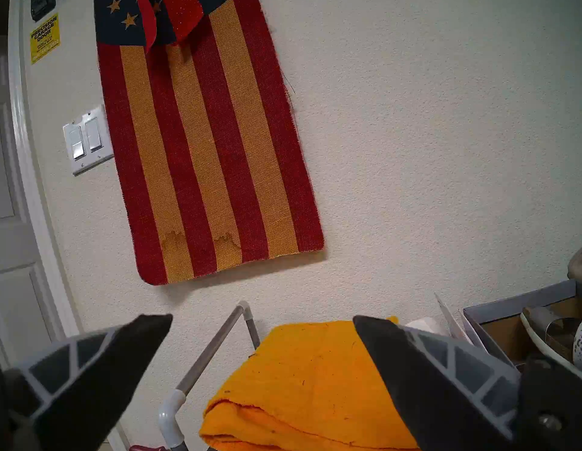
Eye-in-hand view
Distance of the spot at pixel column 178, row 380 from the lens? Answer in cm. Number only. 53.8
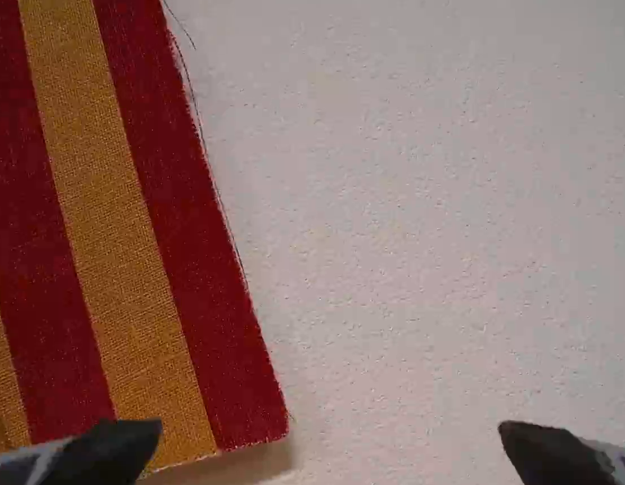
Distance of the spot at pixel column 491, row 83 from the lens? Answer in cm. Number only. 44.0
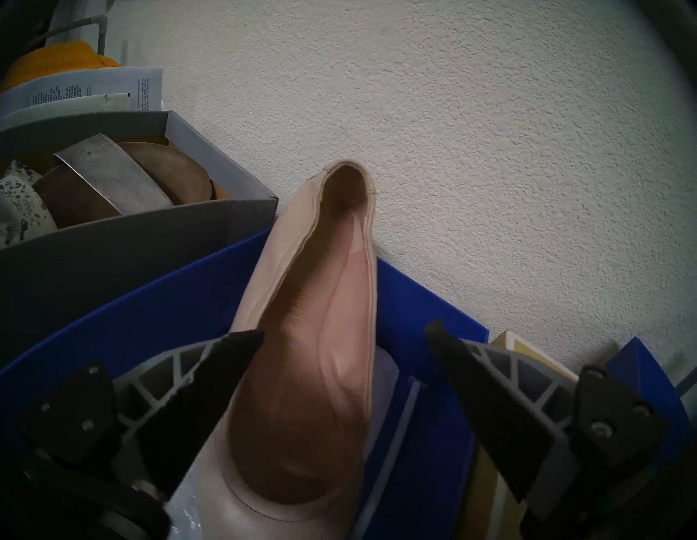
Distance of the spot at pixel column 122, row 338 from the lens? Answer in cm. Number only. 11.0
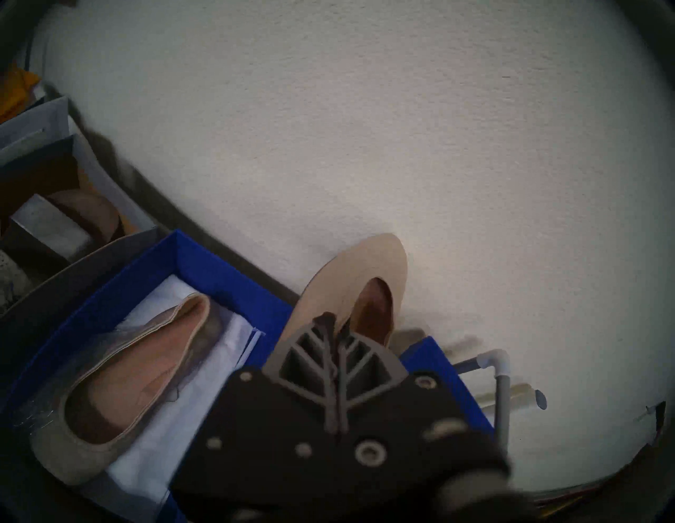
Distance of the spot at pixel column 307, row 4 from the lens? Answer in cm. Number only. 15.1
